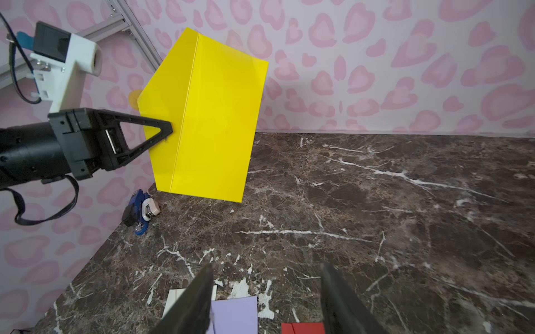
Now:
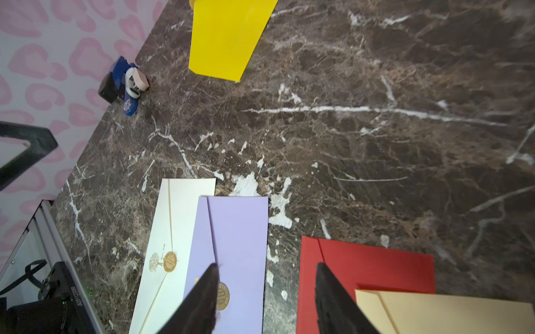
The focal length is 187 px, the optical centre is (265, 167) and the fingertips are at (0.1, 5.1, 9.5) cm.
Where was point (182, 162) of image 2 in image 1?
[187, 274]
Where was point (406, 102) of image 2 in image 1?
[328, 229]
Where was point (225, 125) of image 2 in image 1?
[223, 243]
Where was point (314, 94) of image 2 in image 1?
[281, 222]
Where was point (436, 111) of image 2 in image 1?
[342, 234]
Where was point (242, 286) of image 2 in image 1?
out of view
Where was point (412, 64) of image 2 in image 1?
[328, 208]
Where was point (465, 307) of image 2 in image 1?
out of view
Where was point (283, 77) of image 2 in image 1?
[261, 211]
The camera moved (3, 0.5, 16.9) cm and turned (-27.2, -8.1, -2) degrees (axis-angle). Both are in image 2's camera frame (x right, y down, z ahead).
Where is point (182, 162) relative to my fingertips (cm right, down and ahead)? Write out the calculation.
Same point in image 1: (187, 274)
Lens distortion: small
Without the rotation = (187, 274) rotated by (27.2, 8.1, 2) degrees = (223, 171)
Disparity in x = 223 − 182 = 41 px
Pixels from centre = 223 − 265 = -42 px
Depth = (focal length × move right − pixels from centre × move ahead) / disparity = (187 × 3 − (-42) × 16.9) / 41 = (561 − (-709.8)) / 41 = 1270.8 / 41 = 31.0 cm
Right of the camera = (x − centre x) × depth / focal length = (182 − 265) × 31.0 / 187 = -13.8 cm
Down from the camera = (y − centre y) × depth / focal length = (162 − 167) × 31.0 / 187 = -0.8 cm
Offset = (right, down, depth) − fingertips = (-13.8, -0.8, 31.0) − (0.1, 5.1, 9.5) = (-13.9, -5.9, 21.5) cm
Between the fingers? no
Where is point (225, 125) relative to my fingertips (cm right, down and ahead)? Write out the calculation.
Same point in image 1: (223, 243)
Lens distortion: small
Without the rotation = (223, 243) rotated by (27.2, 8.1, 2) degrees = (252, 149)
Disparity in x = 252 − 225 = 27 px
Pixels from centre = 252 − 265 = -13 px
Depth = (focal length × move right − pixels from centre × move ahead) / disparity = (187 × 3 − (-13) × 16.9) / 27 = (561 − (-219.7)) / 27 = 780.7 / 27 = 28.9 cm
Right of the camera ≈ -6.1 cm
Down from the camera ≈ -6.0 cm
Offset = (right, down, depth) − fingertips = (-6.1, -6.0, 28.9) − (0.1, 5.1, 9.5) = (-6.2, -11.1, 19.4) cm
Between the fingers? no
